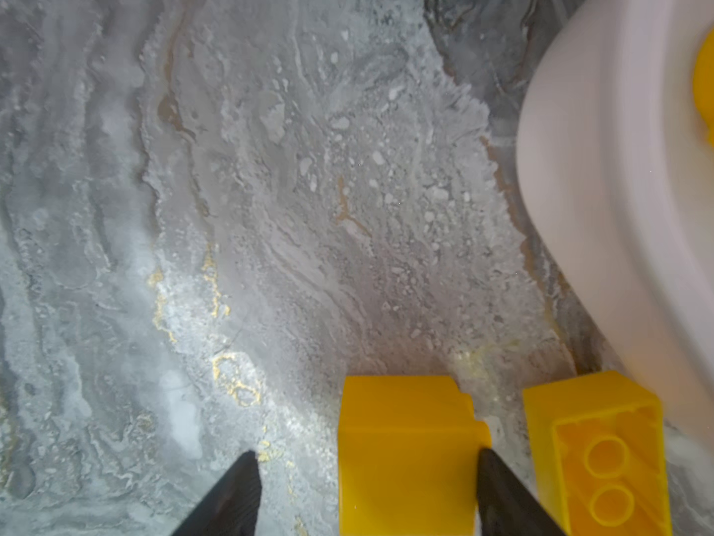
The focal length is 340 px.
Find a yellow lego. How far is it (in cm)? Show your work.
Location: (407, 452)
Opposite edges: (338, 457), (477, 457)
Apparent size = 477 - 338 = 139 px
Physical size ≈ 3.8 cm
Depth = focal length * physical size / apparent size = 340 * 3.8 / 139 = 9.3 cm
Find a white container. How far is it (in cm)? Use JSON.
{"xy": [632, 246], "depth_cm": 5.0}
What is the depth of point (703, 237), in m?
0.109
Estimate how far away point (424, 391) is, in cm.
10.9
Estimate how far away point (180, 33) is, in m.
0.104
